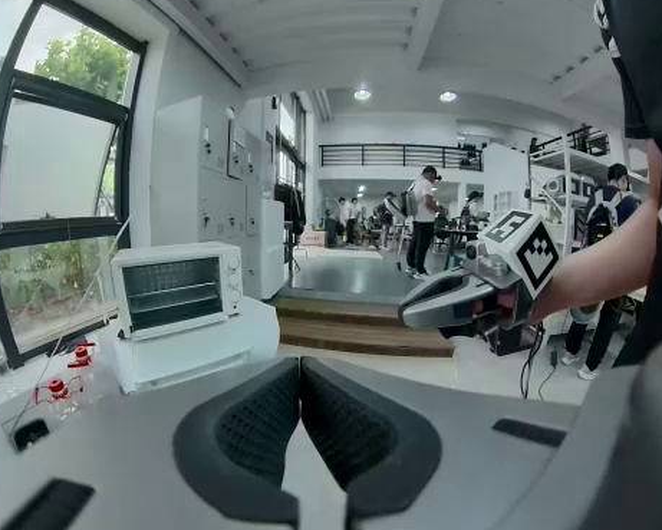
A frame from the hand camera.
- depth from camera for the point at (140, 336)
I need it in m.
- About 0.508 m.
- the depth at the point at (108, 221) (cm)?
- About 98.9 cm.
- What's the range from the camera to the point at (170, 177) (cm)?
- About 104.2 cm.
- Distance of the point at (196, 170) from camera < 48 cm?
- Nope.
